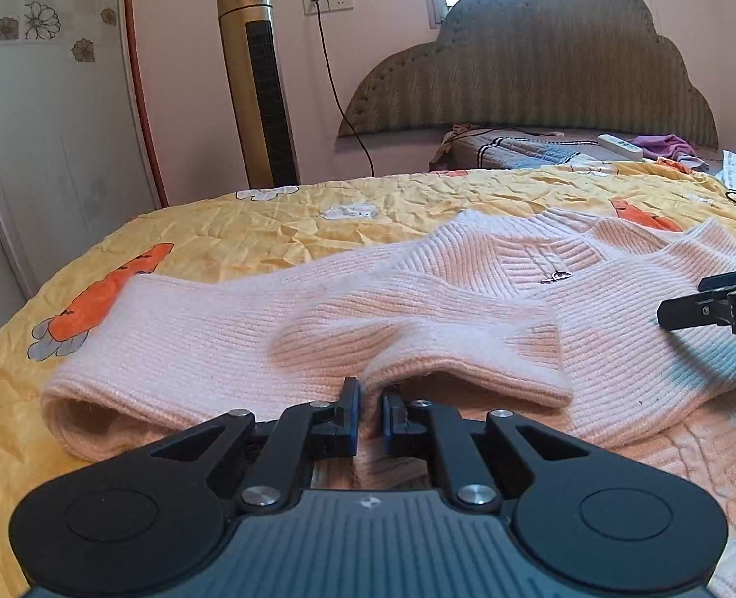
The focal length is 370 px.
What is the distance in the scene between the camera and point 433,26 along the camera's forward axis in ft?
3.46

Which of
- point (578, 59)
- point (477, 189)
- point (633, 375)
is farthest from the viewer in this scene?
point (578, 59)

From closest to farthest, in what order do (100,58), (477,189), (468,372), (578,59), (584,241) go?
(468,372), (584,241), (477,189), (100,58), (578,59)

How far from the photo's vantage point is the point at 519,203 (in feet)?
1.29

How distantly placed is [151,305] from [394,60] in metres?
1.23

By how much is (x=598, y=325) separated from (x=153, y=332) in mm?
264

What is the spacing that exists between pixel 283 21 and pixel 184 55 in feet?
1.27

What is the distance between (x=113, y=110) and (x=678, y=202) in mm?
1523

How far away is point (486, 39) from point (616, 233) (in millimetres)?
1185

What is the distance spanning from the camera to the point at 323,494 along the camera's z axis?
0.06 metres

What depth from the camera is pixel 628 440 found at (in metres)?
0.12

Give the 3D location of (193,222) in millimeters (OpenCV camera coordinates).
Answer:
(-250, -110, 477)

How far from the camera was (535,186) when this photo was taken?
1.575ft

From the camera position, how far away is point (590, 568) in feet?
0.12

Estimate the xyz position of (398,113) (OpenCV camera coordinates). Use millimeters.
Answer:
(109, -657, 1183)

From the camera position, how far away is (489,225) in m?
0.30

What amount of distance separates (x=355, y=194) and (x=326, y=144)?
0.85 metres

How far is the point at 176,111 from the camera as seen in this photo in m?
1.12

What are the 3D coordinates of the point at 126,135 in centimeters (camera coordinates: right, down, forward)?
(-86.4, -58.5, 101.4)

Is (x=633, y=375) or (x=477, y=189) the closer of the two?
(x=633, y=375)

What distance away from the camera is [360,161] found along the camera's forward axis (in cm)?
126.8

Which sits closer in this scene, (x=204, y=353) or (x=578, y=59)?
(x=204, y=353)

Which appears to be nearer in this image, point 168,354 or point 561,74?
point 168,354
